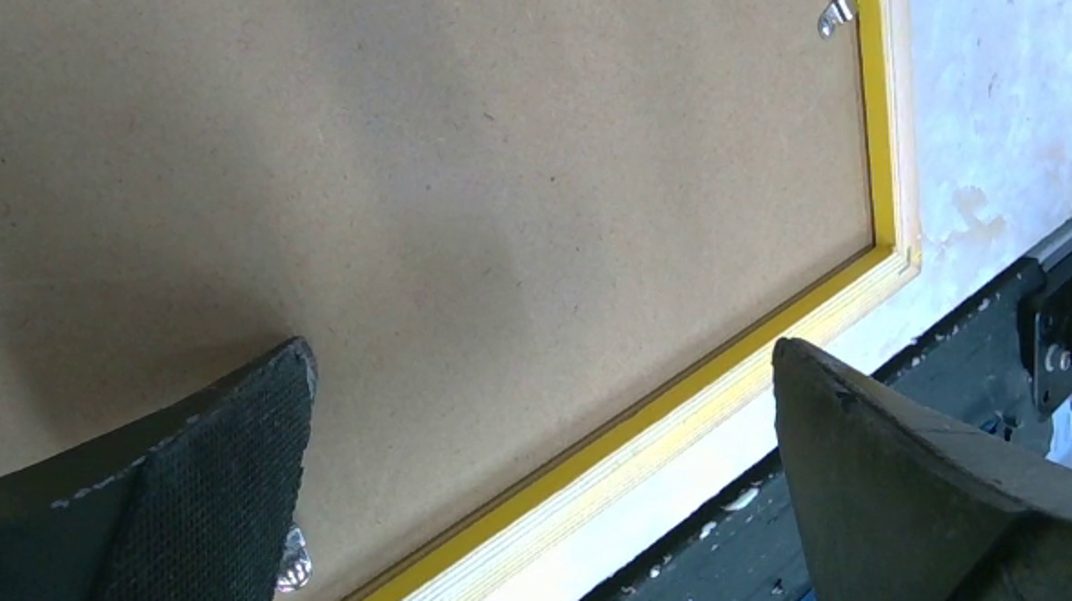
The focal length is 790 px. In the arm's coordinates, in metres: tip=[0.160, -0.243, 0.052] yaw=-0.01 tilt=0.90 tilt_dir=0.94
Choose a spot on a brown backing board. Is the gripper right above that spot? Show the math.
Brown backing board: pixel (384, 89)
Going straight down, the gripper lands at: (450, 320)
Gap right in the image ≈ -0.017 m
Gap up in the image ≈ 0.051 m
Image right, in the arm's axes = (cos(yaw), sin(yaw)) = (cos(-0.01), sin(-0.01)) = (1.000, -0.010)
Image up, in the arm's axes = (-sin(yaw), cos(yaw)) = (0.010, 1.000)
Move = gap right * image right + gap up * image up = -0.017 * (1.000, -0.010) + 0.051 * (0.010, 1.000) = (-0.016, 0.051) m
Target = tip + move = (0.160, -0.243) + (-0.016, 0.051) = (0.144, -0.192) m
Distance to move = sqrt((-0.016)^2 + 0.051^2) = 0.053 m
Lined up (within 0.02 m)? 0.053 >= 0.02, so no
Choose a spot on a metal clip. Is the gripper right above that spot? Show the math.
Metal clip: pixel (838, 13)
Going straight down, the gripper lands at: (450, 320)
Gap right in the image ≈ 0.124 m
Gap up in the image ≈ 0.075 m
Image right, in the arm's axes = (cos(yaw), sin(yaw)) = (cos(-0.01), sin(-0.01)) = (1.000, -0.010)
Image up, in the arm's axes = (-sin(yaw), cos(yaw)) = (0.010, 1.000)
Move = gap right * image right + gap up * image up = 0.124 * (1.000, -0.010) + 0.075 * (0.010, 1.000) = (0.125, 0.074) m
Target = tip + move = (0.160, -0.243) + (0.125, 0.074) = (0.285, -0.169) m
Distance to move = sqrt(0.125^2 + 0.074^2) = 0.145 m
Lined up (within 0.02 m)? 0.145 >= 0.02, so no
